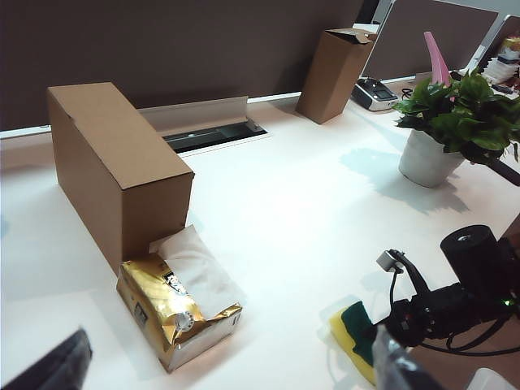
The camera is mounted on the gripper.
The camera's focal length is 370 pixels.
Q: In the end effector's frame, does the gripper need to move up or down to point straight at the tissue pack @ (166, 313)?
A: down
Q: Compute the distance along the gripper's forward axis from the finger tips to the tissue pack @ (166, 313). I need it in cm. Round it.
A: 24 centimeters
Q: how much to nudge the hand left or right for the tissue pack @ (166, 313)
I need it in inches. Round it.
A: left by 4 inches
